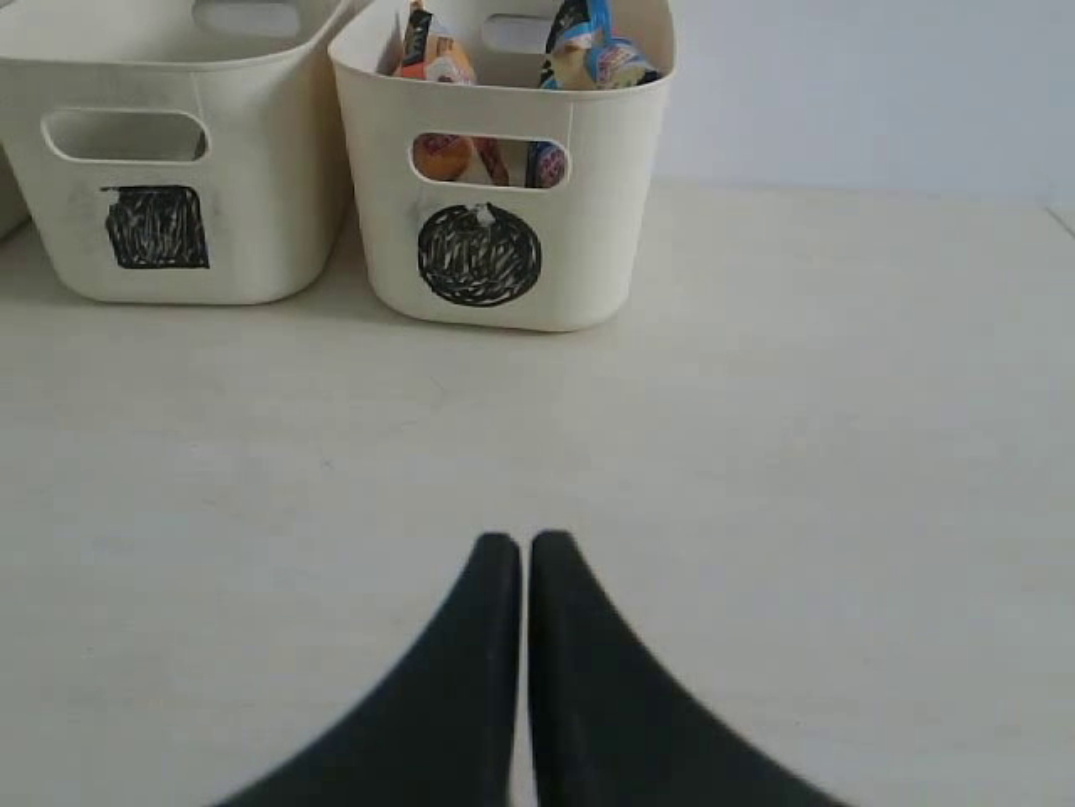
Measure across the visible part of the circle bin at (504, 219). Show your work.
Actual span ≈ 15.5 cm
Edge pixels: (353, 165), (650, 165)
Span in pixels = 650 - 353 = 297 px
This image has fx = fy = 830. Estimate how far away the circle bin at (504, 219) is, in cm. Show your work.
Depth = focal length × actual span / span in pixels = 830 × 15.5 / 297 = 43.3 cm
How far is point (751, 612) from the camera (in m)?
0.33
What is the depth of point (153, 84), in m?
0.39
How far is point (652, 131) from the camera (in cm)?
42.3
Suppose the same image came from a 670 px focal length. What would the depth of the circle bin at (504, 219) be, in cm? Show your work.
Depth = focal length × actual span / span in pixels = 670 × 15.5 / 297 = 35.0 cm
